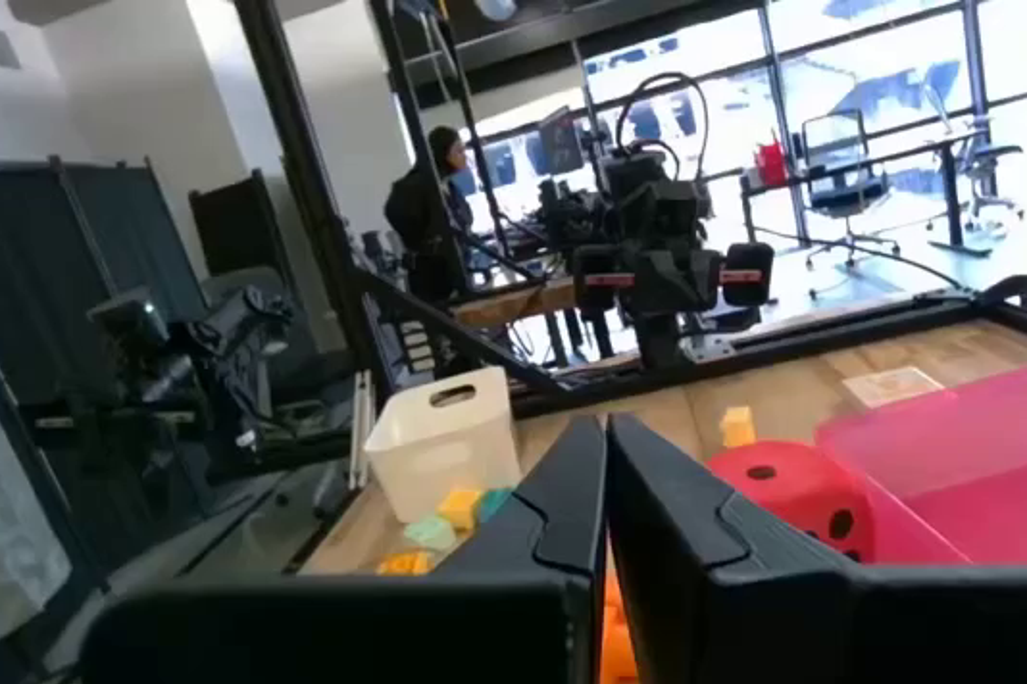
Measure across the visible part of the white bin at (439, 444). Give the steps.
Real size ≈ 13.7 cm
Edge pixels: (373, 468), (511, 420)
Apparent size = √((511 − 373)² + (468 − 420)²) = 146 px
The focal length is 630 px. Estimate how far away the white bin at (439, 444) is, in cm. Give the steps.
Distance from the camera = focal length × real size / apparent size = 630 × 13.7 / 146 = 59.1 cm
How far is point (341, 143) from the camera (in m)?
4.07
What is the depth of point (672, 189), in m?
0.58
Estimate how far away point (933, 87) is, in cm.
399.2
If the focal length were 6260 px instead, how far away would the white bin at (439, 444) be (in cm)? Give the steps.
Distance from the camera = focal length × real size / apparent size = 6260 × 13.7 / 146 = 587.4 cm
